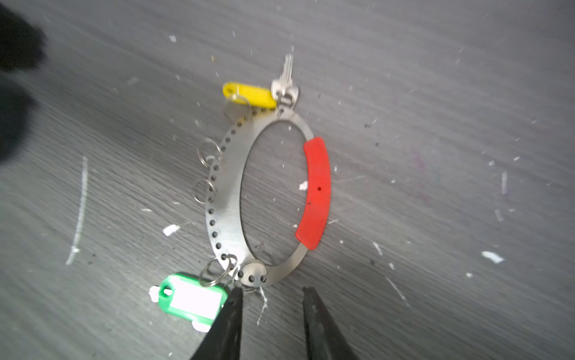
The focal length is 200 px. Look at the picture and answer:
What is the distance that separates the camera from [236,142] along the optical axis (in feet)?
0.549

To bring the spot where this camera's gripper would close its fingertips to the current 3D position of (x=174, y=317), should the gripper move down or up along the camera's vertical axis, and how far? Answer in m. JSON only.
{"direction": "down", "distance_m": 0.033}

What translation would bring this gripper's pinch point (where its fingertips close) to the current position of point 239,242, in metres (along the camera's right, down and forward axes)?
(-0.024, -0.010, 0.050)

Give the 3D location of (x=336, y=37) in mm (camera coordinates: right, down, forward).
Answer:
(62, -136, 201)

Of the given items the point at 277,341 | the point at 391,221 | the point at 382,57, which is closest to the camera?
the point at 277,341

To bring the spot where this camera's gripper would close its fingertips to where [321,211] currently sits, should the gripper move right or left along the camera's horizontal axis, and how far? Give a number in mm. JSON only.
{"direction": "right", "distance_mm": 36}

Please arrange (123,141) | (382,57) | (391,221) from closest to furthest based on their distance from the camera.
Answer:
1. (391,221)
2. (123,141)
3. (382,57)

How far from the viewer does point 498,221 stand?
148 mm

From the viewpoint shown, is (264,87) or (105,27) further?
(105,27)

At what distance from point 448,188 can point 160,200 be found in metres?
0.223

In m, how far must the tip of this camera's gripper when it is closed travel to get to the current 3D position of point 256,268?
0.046

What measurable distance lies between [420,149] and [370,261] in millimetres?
97

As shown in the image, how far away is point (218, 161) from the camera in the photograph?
0.535 ft

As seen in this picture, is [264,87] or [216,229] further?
[264,87]

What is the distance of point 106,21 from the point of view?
21.1cm

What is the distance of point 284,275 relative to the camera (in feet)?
0.448

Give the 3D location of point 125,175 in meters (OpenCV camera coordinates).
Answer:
(-0.119, -0.005, 0.161)

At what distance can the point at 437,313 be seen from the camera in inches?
5.16

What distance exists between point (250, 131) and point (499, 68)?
0.785 feet

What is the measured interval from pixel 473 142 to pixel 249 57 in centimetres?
20.8

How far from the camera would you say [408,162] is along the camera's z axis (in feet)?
0.531

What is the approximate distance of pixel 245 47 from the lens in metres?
0.198

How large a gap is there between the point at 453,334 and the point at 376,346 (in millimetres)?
50

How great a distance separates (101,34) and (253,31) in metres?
0.156

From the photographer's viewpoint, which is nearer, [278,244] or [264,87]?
[278,244]

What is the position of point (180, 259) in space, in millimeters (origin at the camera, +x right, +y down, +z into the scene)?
(-66, 51, 142)

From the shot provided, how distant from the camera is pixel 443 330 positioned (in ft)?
0.422
